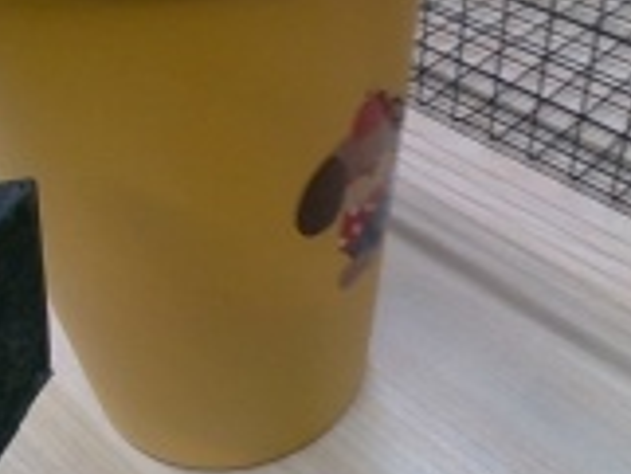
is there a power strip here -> no
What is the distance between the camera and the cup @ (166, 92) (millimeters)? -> From the viewpoint of this photo, the cup @ (166, 92) is 104 millimeters away.
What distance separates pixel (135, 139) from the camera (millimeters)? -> The estimated depth of pixel (135, 139) from the camera is 109 millimeters.
